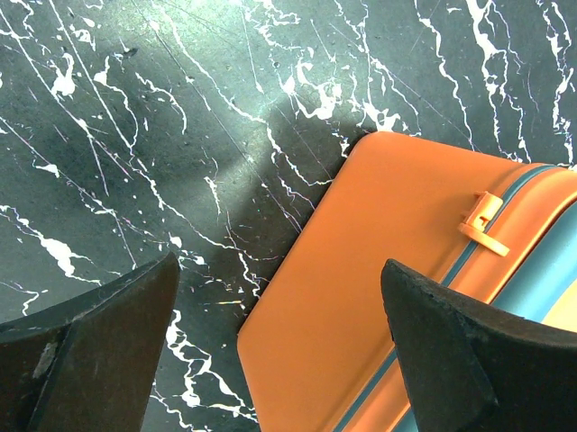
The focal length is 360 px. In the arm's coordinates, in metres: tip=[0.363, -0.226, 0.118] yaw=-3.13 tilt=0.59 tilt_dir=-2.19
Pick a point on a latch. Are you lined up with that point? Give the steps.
Latch: at (488, 204)
Spot straight below the gripper: (225, 191)
Offset right in the picture ≈ 0.080 m
Offset up in the picture ≈ 0.025 m (measured parallel to the ground, though from here the point appears below the landing spot)
Picture right, in the arm's axes = (cos(yaw), sin(yaw)) = (cos(-3.13), sin(-3.13)) = (-1.000, -0.012)
Picture up, in the arm's axes = (-sin(yaw), cos(yaw)) = (0.012, -1.000)
Move = offset right · picture right + offset up · picture up = 0.080 · (-1.000, -0.012) + 0.025 · (0.012, -1.000) = (-0.080, -0.026) m
Target = tip + move = (0.363, -0.226) + (-0.080, -0.026) = (0.283, -0.252) m
Distance to move = √((-0.080)² + (-0.026)²) = 0.084 m
Lined up (within 0.02 m)? 0.084 ≥ 0.02, so no
